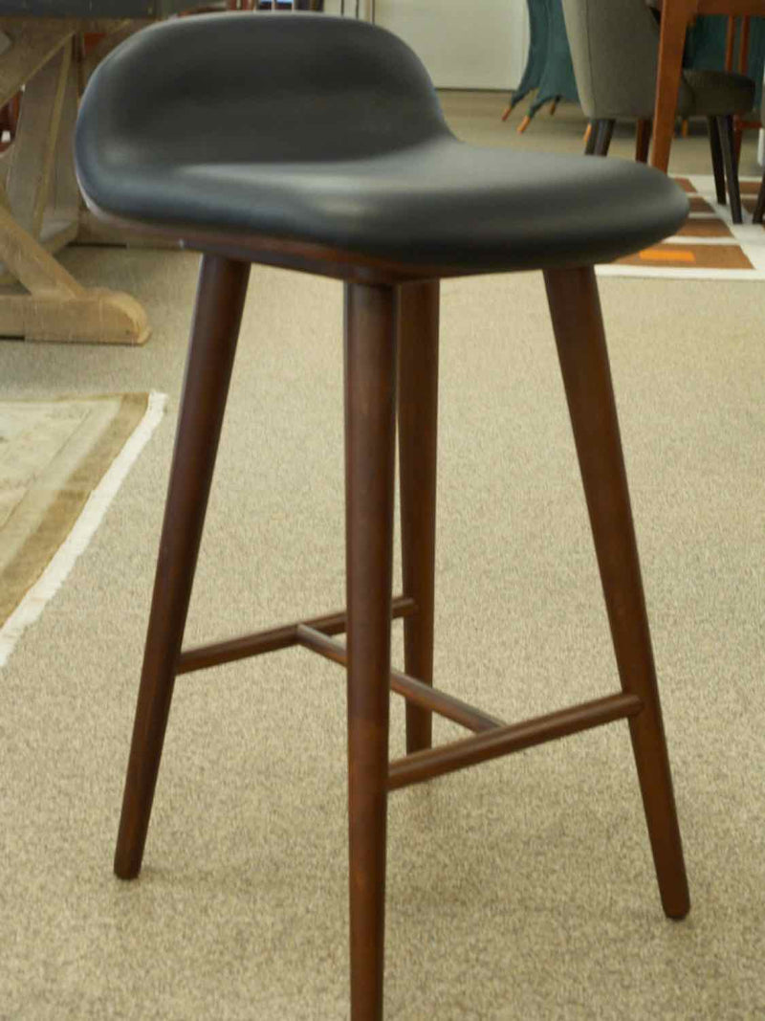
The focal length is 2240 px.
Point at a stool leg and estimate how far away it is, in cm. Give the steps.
Position in the image: (616, 559)
Edges: (570, 273), (677, 916)
Apparent span = √((677 - 570)² + (916 - 273)²) = 652 px
True span ≈ 56.6 cm
Distance = focal length · true span / apparent span = 2240 · 56.6 / 652 = 194.5 cm
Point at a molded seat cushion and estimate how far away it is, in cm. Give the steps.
Position in the image: (338, 153)
Edges: (85, 96), (676, 227)
Apparent span = √((676 - 85)² + (227 - 96)²) = 605 px
True span ≈ 51.0 cm
Distance = focal length · true span / apparent span = 2240 · 51.0 / 605 = 188.8 cm
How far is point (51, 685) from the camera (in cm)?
253.1
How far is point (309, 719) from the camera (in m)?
2.466
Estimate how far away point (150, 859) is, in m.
2.178
